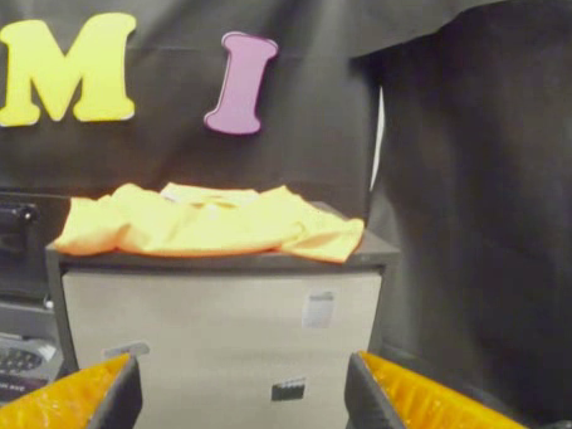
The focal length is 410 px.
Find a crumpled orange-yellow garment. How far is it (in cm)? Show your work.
Location: (210, 223)
Endpoints: (66, 218), (363, 226)
Apparent span = √((363 - 66)² + (226 - 218)²) = 297 px
True span ≈ 33.4 cm
Depth = focal length × true span / apparent span = 410 × 33.4 / 297 = 46.1 cm
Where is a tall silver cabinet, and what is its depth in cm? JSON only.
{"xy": [223, 399], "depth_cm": 42.6}
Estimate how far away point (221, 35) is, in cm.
93.5
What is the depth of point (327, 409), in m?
0.458
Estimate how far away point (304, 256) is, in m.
0.405
